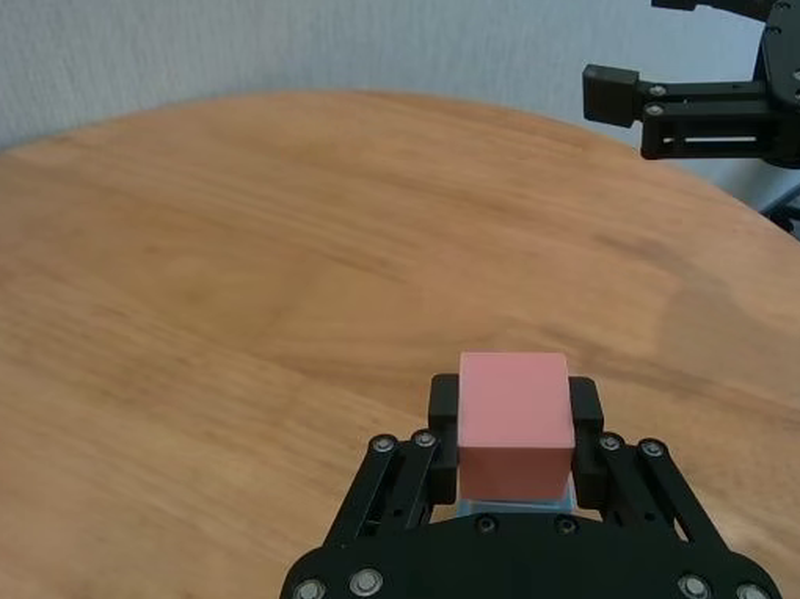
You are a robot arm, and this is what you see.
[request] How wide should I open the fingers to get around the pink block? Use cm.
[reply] 2.9 cm.
